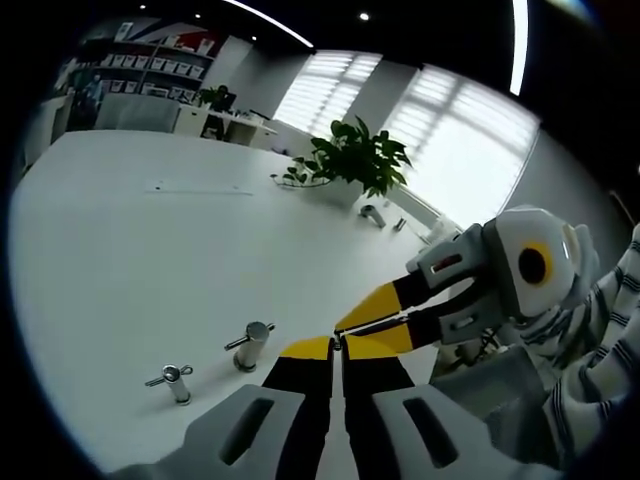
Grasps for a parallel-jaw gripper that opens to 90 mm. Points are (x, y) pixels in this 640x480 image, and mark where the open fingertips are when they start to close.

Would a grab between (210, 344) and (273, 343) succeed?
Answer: Yes

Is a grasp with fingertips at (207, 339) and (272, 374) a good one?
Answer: Yes

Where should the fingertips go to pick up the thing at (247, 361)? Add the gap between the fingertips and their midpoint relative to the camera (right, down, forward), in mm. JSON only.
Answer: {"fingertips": [[233, 334], [257, 365]], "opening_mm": 36, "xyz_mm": [-78, 93, 159]}

